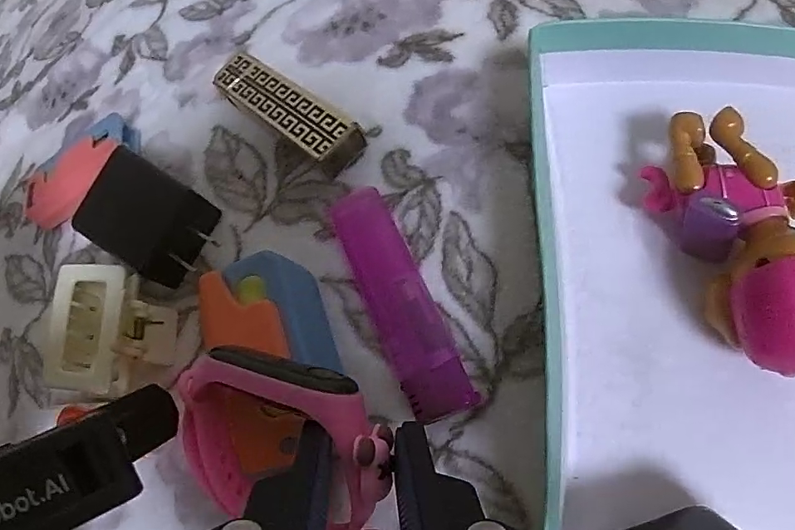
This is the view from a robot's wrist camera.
### Quick check: width of the purple lighter at 419,344 (mm)? No need to be exact. Digits only.
20

### Now determine: the purple lighter at 419,344 or the toy dog at 778,302, which is farther from the camera?
purple lighter

### How far is the pink watch at 331,399 from the white tray at 709,429 (mm)? No need to be exact. Digits only.
111

